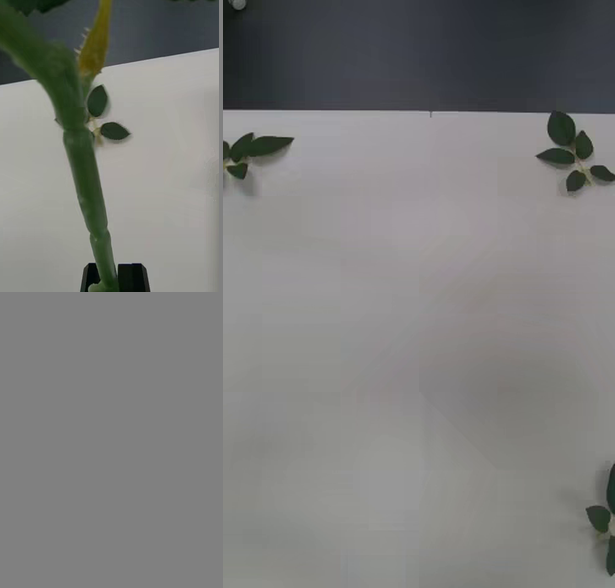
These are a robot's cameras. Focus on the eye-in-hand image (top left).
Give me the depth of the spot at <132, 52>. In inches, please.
52.3 in

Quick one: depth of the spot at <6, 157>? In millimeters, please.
408 mm

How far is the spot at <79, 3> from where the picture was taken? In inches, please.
60.3 in

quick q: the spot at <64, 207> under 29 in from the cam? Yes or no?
yes

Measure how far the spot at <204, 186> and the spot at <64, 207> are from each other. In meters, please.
0.194 m

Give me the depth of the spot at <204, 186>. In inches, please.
12.3 in

